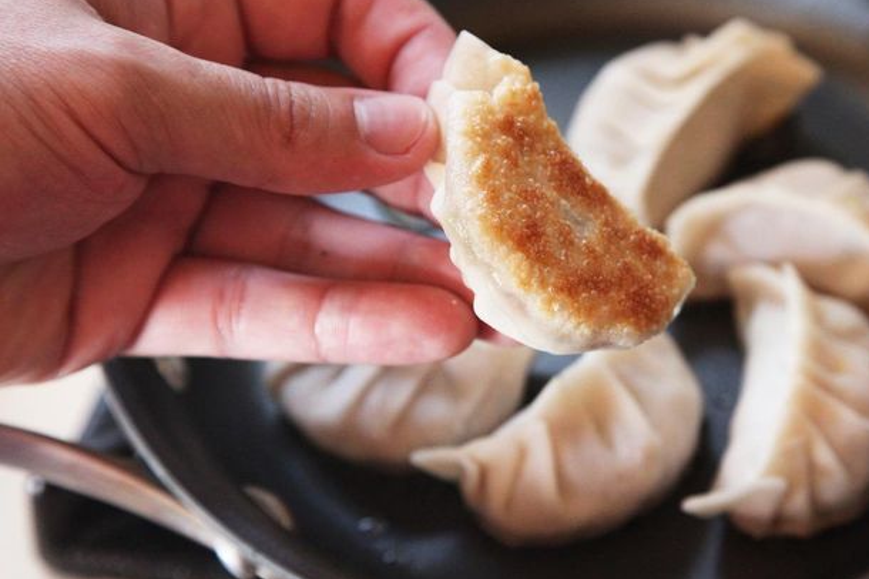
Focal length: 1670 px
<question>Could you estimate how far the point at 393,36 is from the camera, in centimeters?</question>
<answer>42.1</answer>
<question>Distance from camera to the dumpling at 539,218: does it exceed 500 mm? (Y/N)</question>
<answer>N</answer>
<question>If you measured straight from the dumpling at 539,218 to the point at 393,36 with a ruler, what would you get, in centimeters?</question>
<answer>11.0</answer>
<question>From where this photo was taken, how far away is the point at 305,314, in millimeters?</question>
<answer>379</answer>
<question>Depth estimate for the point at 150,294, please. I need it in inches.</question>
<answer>15.2</answer>
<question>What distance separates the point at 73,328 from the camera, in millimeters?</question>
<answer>380</answer>
